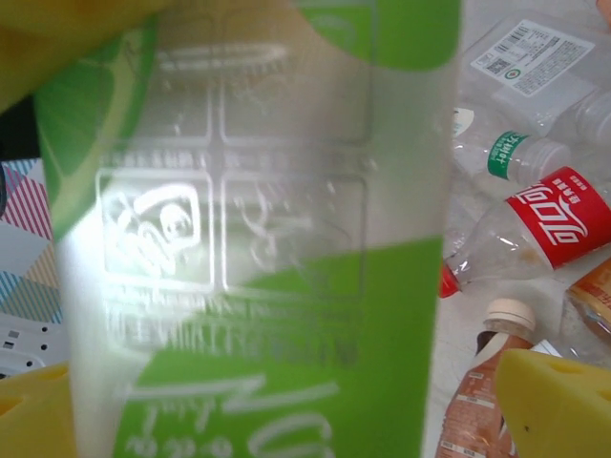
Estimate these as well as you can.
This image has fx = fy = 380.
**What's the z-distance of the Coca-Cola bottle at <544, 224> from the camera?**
25.2 cm

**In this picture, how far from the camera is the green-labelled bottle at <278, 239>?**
5.0 cm

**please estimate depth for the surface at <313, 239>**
5.0 cm

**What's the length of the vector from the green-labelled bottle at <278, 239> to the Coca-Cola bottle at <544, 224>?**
26.2 cm

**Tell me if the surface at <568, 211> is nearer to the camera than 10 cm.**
No

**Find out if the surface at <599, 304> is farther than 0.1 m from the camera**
Yes

